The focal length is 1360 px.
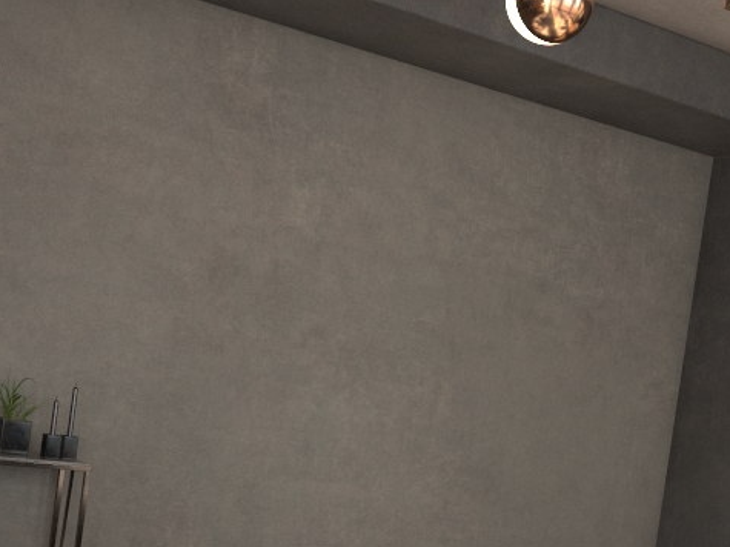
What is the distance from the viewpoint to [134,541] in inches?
226

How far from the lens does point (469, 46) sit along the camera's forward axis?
5.93 metres

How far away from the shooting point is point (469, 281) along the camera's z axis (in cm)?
663

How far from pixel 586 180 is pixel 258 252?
1905 millimetres

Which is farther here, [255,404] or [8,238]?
[255,404]

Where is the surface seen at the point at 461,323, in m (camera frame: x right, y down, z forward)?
(0.47, 0.24, 6.62)

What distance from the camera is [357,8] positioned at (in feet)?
18.4

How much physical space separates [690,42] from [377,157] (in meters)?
1.54

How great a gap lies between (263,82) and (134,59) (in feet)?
1.92

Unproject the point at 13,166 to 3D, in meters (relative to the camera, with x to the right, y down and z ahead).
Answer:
(-1.36, -0.40, 5.49)

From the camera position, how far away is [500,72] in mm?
6315

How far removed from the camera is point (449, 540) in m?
6.60

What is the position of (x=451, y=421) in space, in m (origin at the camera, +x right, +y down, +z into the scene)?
(0.42, 0.72, 6.59)

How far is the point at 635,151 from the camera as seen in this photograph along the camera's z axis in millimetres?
7177

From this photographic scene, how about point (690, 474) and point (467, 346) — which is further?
point (690, 474)

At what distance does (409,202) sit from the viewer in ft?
21.1

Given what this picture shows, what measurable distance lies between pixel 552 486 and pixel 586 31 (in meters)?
2.33

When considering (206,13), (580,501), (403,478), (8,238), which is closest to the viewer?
(8,238)

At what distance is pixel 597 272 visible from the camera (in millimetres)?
7057

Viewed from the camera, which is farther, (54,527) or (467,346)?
(467,346)

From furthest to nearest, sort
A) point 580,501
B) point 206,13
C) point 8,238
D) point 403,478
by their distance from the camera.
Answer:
1. point 580,501
2. point 403,478
3. point 206,13
4. point 8,238

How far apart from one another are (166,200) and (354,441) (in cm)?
141

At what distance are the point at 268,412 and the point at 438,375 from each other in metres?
0.93
